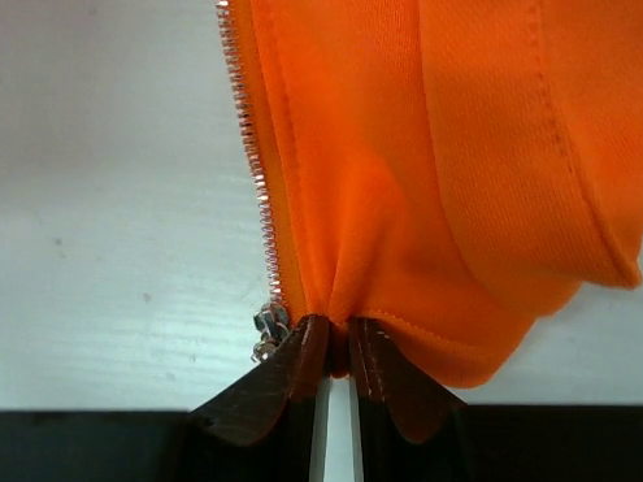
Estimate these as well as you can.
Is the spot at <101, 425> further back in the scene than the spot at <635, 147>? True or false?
false
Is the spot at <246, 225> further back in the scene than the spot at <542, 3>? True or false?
true
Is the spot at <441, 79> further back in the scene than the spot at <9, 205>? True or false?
false
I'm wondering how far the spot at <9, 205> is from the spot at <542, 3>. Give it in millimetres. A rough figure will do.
about 166 mm
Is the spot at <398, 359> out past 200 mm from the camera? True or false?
false
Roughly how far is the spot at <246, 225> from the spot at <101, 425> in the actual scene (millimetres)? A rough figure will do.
about 121 mm
